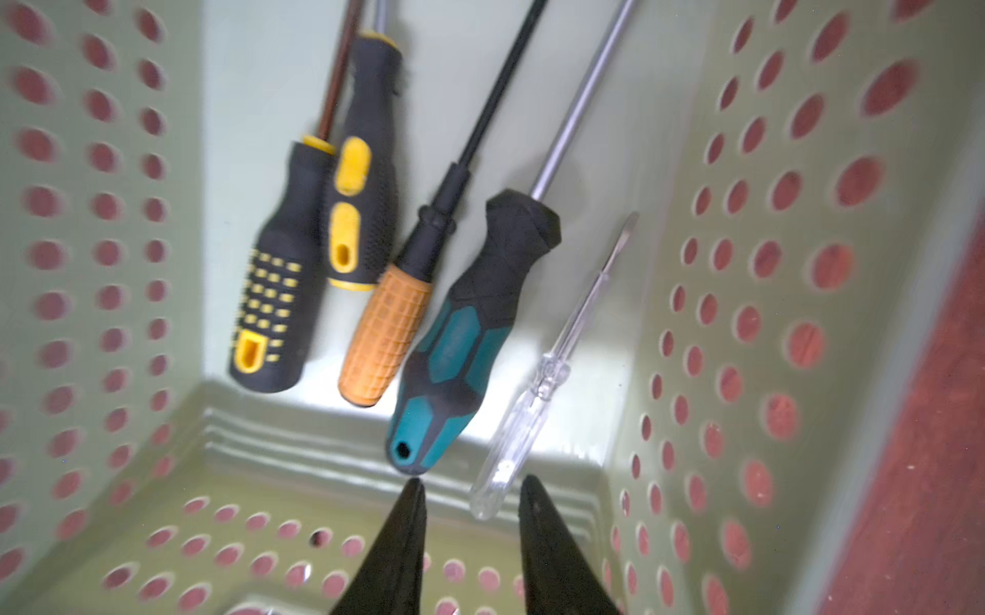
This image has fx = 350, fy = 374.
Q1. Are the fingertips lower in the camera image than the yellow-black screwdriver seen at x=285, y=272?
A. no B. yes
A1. B

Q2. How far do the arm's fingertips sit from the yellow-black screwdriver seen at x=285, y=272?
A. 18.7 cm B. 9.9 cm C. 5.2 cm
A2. B

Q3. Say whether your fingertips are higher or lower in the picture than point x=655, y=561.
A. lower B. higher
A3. B

